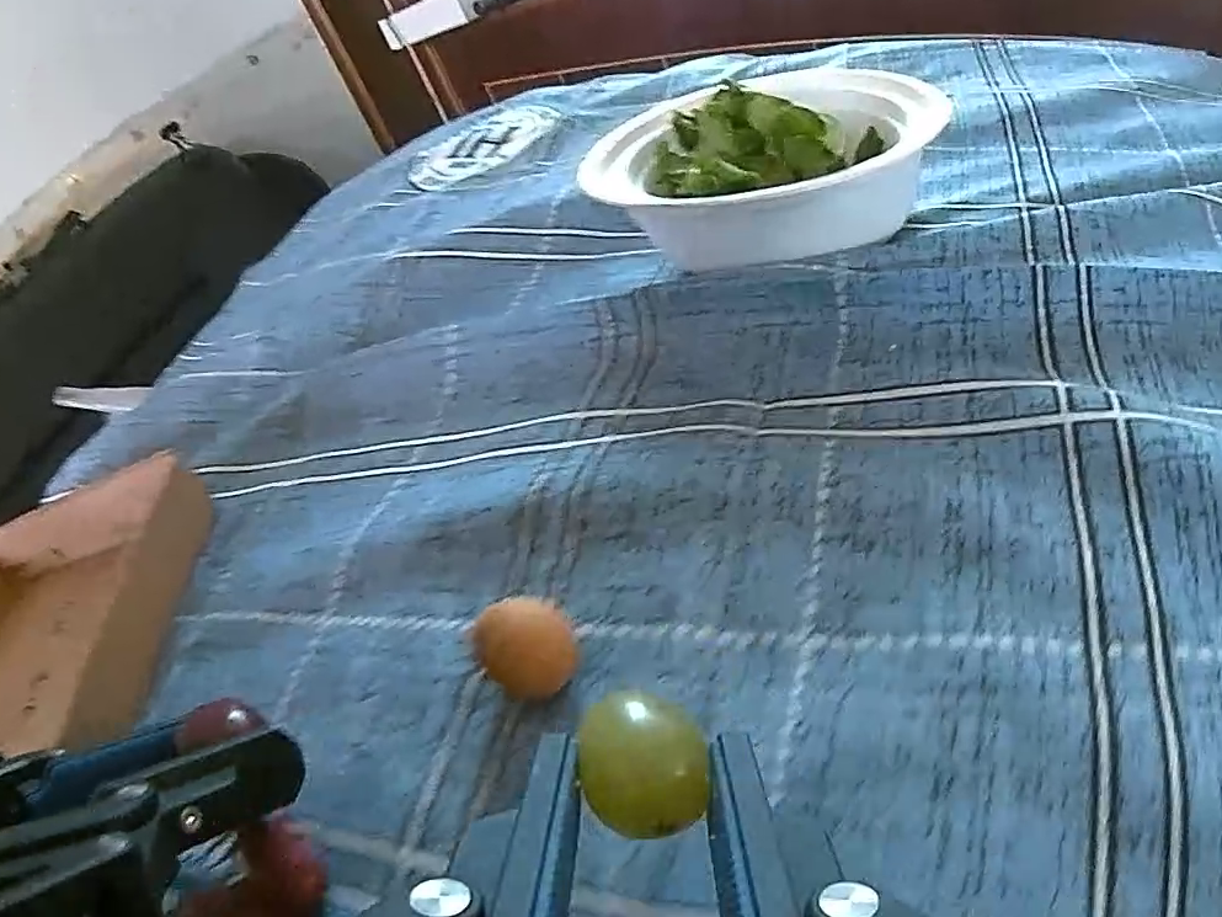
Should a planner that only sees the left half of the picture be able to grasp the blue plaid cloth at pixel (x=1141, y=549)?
no
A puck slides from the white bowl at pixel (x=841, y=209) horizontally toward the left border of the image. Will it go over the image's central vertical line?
yes
